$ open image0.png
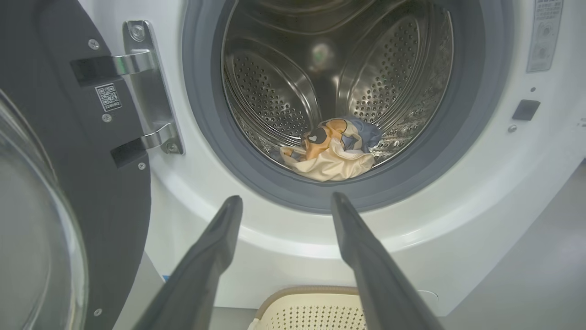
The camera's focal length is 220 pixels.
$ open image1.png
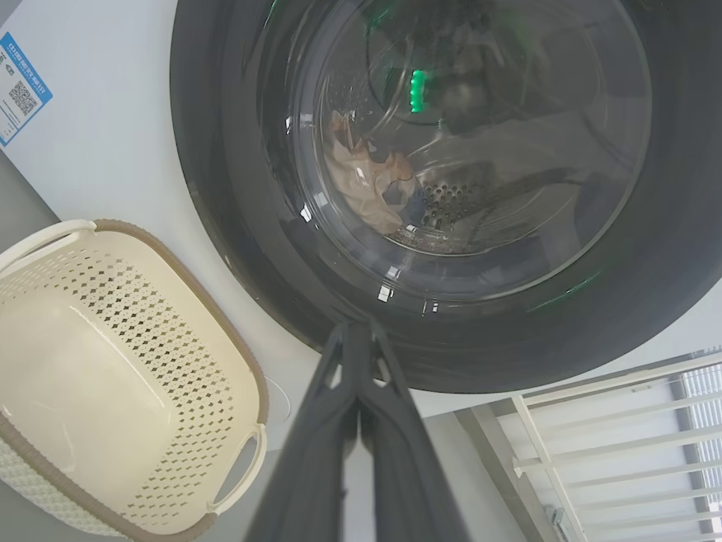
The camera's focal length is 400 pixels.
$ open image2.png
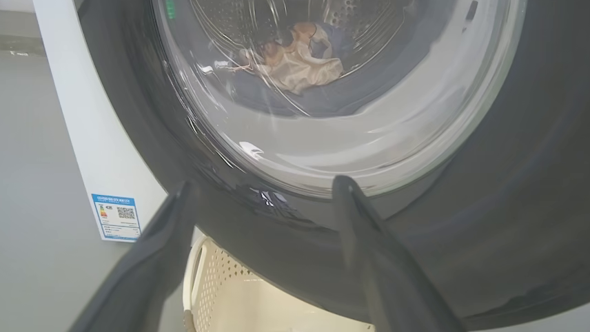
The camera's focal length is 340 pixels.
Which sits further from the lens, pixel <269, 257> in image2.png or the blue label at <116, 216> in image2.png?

When the blue label at <116, 216> in image2.png and pixel <269, 257> in image2.png are compared by camera distance, the farther is the blue label at <116, 216> in image2.png.

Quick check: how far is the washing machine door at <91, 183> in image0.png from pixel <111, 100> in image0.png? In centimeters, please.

A string stretched from the washing machine door at <91, 183> in image0.png to pixel <111, 100> in image0.png would measure 7 cm.

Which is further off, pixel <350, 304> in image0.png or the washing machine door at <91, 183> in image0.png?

Of the two, pixel <350, 304> in image0.png and the washing machine door at <91, 183> in image0.png, the farther is pixel <350, 304> in image0.png.

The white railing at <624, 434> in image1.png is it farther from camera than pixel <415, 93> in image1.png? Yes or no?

yes

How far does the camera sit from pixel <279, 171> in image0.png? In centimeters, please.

Measured from the camera, pixel <279, 171> in image0.png is 35 cm away.

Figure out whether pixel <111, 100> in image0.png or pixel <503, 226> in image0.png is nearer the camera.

Comparing how far pixel <503, 226> in image0.png and pixel <111, 100> in image0.png are from the camera, the nearer is pixel <111, 100> in image0.png.

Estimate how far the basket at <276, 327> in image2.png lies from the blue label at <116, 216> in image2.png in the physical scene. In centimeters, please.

The basket at <276, 327> in image2.png lies at a distance from the blue label at <116, 216> in image2.png of about 32 cm.

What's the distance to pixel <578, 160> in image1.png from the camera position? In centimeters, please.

Judging by eye, pixel <578, 160> in image1.png is 34 cm from the camera.

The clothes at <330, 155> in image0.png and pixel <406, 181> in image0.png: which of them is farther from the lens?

Checking the clothes at <330, 155> in image0.png against pixel <406, 181> in image0.png, the farther from the camera turns out to be the clothes at <330, 155> in image0.png.

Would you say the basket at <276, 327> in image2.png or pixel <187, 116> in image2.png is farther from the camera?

From the camera's viewpoint, the farther of the basket at <276, 327> in image2.png and pixel <187, 116> in image2.png is the basket at <276, 327> in image2.png.

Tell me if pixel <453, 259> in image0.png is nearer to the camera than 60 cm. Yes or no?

yes

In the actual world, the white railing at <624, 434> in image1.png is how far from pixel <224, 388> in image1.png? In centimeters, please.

The real-world distance between the white railing at <624, 434> in image1.png and pixel <224, 388> in image1.png is approximately 175 cm.

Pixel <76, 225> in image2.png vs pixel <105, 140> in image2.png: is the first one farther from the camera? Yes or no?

yes

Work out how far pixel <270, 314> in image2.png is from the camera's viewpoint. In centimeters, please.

Pixel <270, 314> in image2.png appears at a camera distance of 56 cm.

